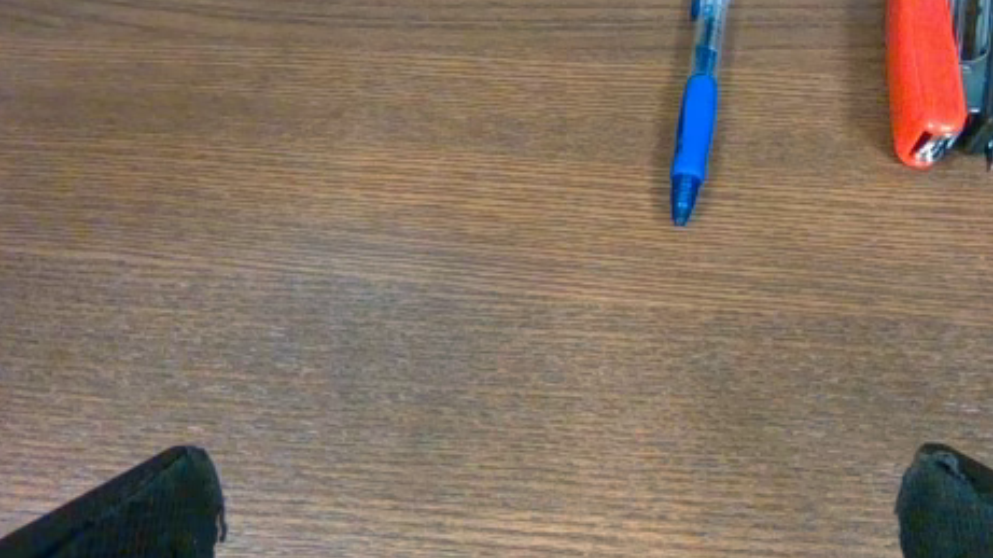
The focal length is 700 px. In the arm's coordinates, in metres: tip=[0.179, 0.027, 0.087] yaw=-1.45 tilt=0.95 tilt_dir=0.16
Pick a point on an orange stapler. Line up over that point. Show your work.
Orange stapler: pixel (946, 72)
Where the gripper would land: (585, 542)
Gap right in the picture ≈ 0.118 m
Gap up in the picture ≈ 0.137 m
Picture right, in the arm's axes = (cos(yaw), sin(yaw)) = (cos(-1.45), sin(-1.45)) = (0.121, -0.993)
Picture up, in the arm's axes = (-sin(yaw), cos(yaw)) = (0.993, 0.121)
Move = gap right × picture right + gap up × picture up = 0.118 × (0.121, -0.993) + 0.137 × (0.993, 0.121) = (0.150, -0.101) m
Target = tip + move = (0.179, 0.027) + (0.150, -0.101) = (0.329, -0.074) m
Distance to move = √(0.150² + (-0.101)²) = 0.181 m
Lined up already (within 0.02 m)? 0.181 ≥ 0.02, so no
